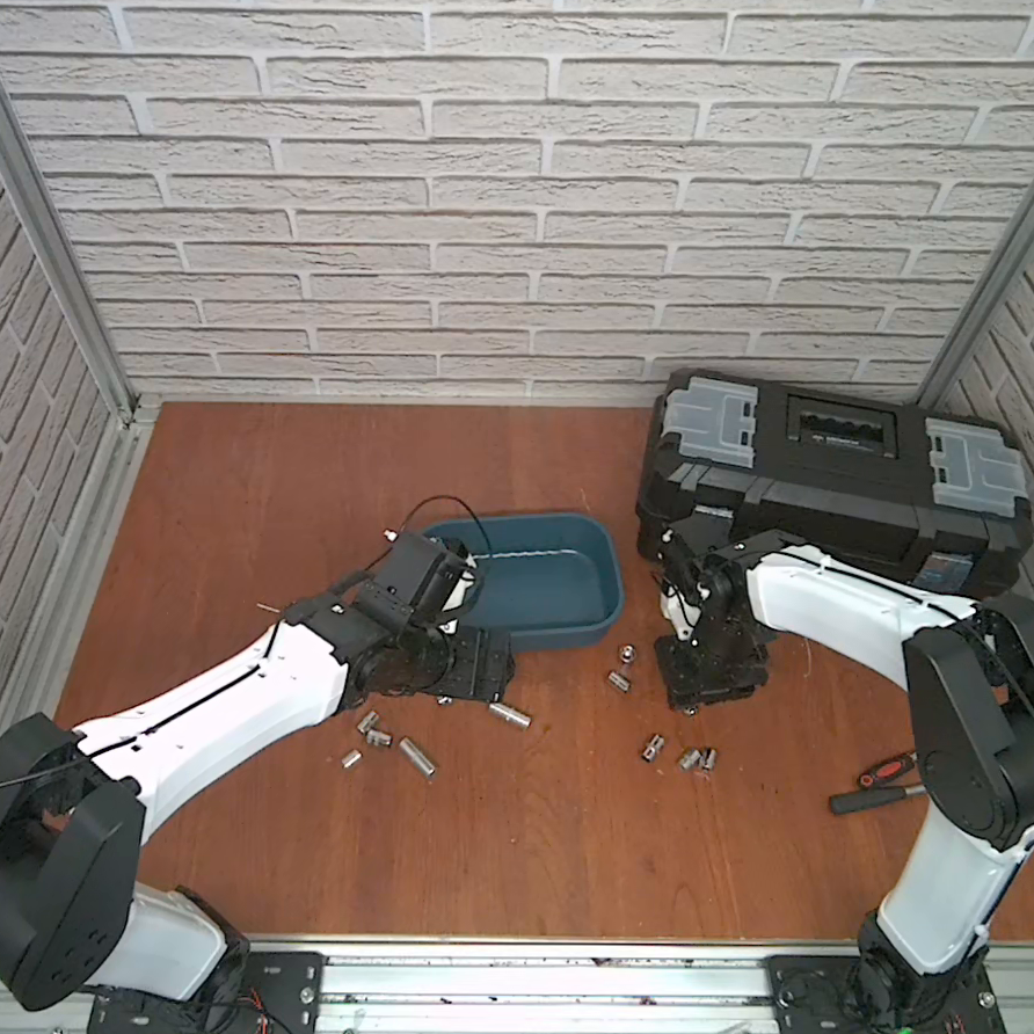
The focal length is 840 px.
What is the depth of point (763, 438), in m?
0.956
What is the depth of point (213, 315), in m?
1.159
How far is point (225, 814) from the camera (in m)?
0.863
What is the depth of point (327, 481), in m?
1.146
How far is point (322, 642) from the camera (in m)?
0.595
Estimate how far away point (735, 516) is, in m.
0.936
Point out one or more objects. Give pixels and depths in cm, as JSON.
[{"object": "long chrome socket", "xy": [413, 751], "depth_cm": 89.5}, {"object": "black grey toolbox", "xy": [911, 483], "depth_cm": 91.2}, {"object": "red black screwdriver", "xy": [883, 784], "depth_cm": 87.6}]
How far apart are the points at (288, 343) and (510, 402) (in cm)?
33.2
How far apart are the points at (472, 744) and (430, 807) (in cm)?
7.9
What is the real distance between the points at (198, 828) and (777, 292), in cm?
95.5
